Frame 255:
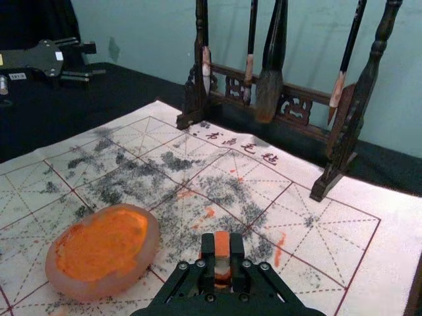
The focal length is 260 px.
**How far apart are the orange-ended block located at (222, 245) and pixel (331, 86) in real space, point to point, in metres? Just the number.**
0.356

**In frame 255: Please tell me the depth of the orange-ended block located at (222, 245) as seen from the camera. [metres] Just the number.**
0.148

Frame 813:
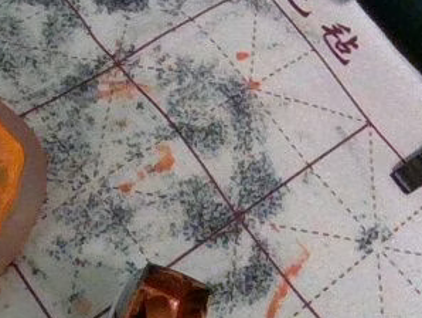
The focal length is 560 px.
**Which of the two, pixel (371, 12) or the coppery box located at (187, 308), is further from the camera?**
pixel (371, 12)

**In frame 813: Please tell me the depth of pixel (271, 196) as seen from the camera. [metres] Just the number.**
0.276

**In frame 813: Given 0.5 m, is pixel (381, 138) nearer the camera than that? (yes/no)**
yes

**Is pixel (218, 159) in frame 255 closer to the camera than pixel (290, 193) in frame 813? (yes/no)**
no

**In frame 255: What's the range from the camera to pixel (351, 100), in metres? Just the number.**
0.269

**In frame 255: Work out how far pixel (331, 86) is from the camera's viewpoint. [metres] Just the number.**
0.405

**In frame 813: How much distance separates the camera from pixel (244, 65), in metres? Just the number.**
0.301

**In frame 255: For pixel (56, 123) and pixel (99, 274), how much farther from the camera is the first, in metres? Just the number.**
0.260

